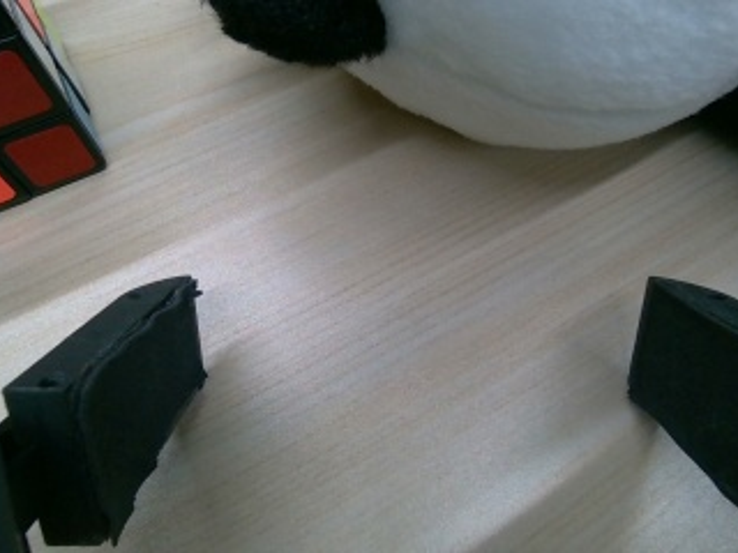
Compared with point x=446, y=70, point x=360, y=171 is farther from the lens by 4.1 cm.
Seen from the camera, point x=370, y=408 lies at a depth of 9.8 cm.
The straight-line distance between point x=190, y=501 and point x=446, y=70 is 8.8 cm.
